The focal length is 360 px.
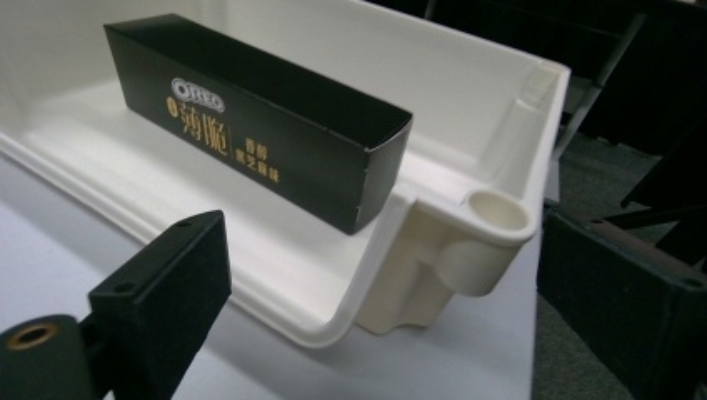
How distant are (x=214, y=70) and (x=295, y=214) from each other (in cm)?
8.6

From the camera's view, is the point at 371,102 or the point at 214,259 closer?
the point at 214,259

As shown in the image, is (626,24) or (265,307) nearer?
(265,307)

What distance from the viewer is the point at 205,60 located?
0.641 feet

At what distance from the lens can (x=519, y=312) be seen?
0.561 ft

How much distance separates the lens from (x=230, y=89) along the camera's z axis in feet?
0.59

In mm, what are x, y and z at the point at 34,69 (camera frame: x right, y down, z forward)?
(-198, -81, 224)

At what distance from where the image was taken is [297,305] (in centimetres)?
15.5

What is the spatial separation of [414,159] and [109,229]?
0.19 metres

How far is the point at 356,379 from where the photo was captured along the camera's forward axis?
13.5 cm

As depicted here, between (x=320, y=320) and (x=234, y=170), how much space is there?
0.11 m

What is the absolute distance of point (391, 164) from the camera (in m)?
0.18

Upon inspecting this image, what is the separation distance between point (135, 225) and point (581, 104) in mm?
1830

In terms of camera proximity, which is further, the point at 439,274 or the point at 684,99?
the point at 684,99

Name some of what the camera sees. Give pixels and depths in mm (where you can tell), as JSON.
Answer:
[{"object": "tray", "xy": [491, 217]}, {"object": "box", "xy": [250, 125], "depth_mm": 186}]

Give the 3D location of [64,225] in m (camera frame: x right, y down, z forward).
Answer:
(-0.134, 0.012, 0.166)

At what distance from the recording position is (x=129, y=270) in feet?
0.21

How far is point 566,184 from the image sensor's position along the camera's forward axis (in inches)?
64.15
